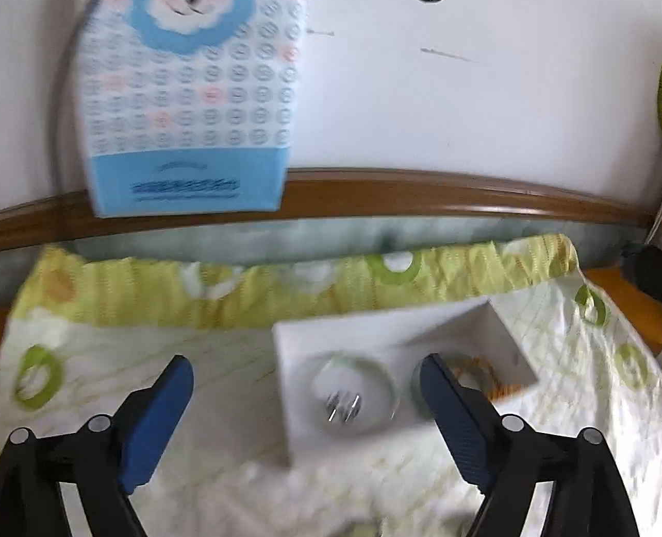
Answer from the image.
<question>Distance of the surface at (x=410, y=80) from the lens? A rough figure will do.</question>
<answer>~259 mm.</answer>
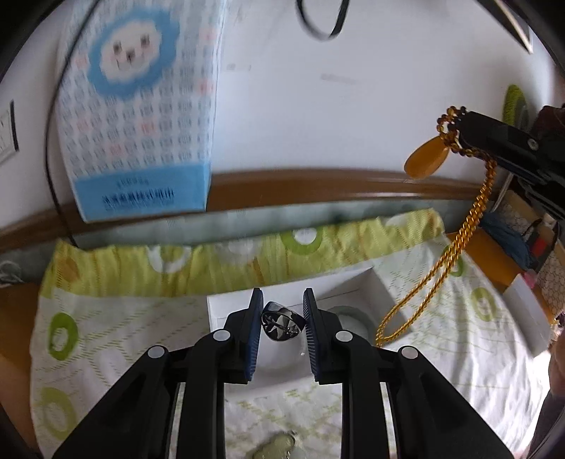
<question>Distance of the surface at (x=227, y=238) from the lens? A rough figure will do.</question>
<answer>~313 mm.</answer>
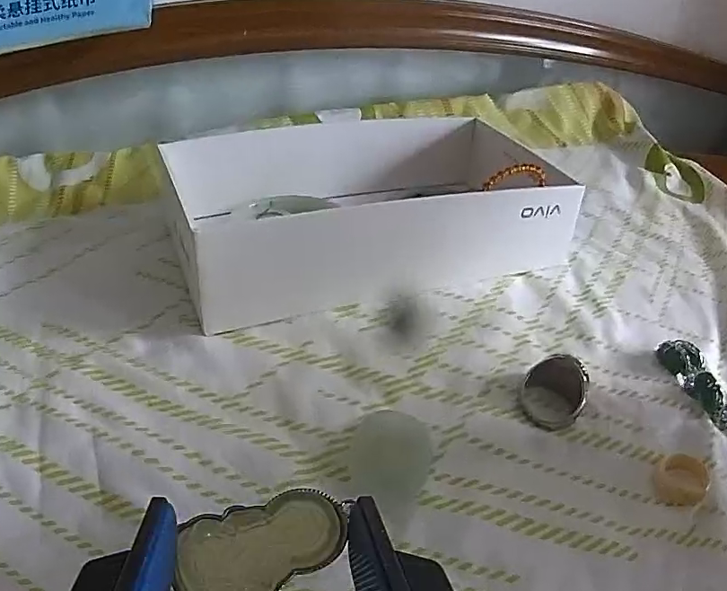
<question>Distance of the surface at (x=385, y=381) from the lens? A rough figure will do.</question>
<answer>~198 mm.</answer>
